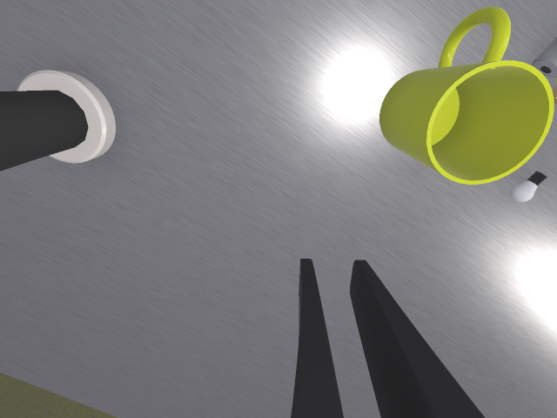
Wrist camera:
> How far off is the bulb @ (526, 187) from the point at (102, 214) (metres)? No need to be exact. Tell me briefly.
0.48 m or so.
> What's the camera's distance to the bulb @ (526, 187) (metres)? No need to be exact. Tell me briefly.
0.30 m or so.
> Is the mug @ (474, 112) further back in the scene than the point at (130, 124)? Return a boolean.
False
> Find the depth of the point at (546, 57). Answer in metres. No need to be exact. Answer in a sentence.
It's roughly 0.25 m from the lens.
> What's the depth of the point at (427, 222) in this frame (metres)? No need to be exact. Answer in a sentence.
That's 0.34 m.
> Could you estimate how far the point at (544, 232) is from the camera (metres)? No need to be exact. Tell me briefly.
Around 0.34 m.
